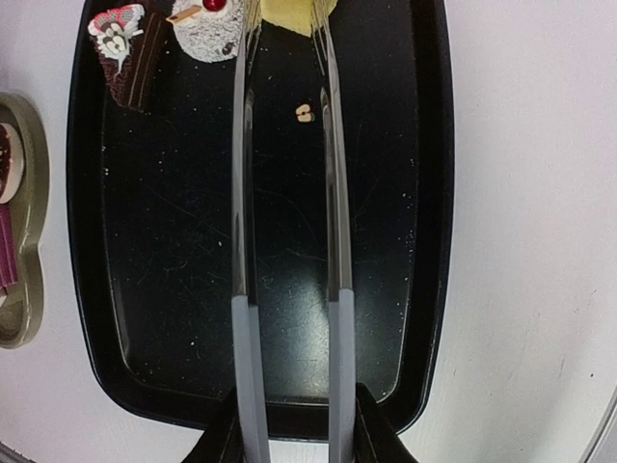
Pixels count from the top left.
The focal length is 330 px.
Numbering them 1 and 2 from the right in this photo, which gets number 1, the yellow cake at pixel (290, 14) or the chocolate wedge cake at pixel (129, 33)?
the yellow cake
Swiping on a touchscreen showing this image from the chocolate wedge cake at pixel (129, 33) straight over to the yellow cake at pixel (290, 14), would the swipe go right or left?
right
